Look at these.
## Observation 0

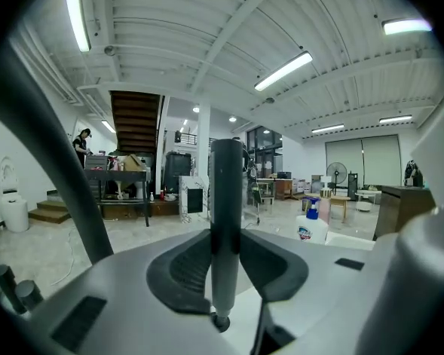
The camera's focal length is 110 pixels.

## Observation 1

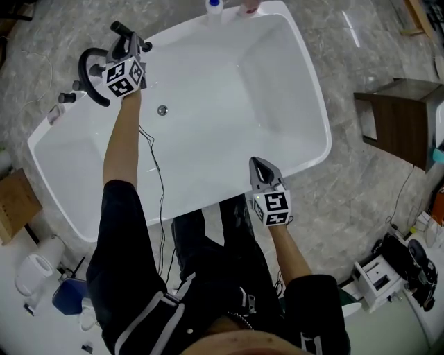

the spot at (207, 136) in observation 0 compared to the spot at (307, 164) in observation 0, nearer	the spot at (207, 136) in observation 0
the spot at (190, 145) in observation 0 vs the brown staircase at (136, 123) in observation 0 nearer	the brown staircase at (136, 123) in observation 0
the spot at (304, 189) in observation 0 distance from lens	14.6 feet
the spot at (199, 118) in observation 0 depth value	7.7 feet
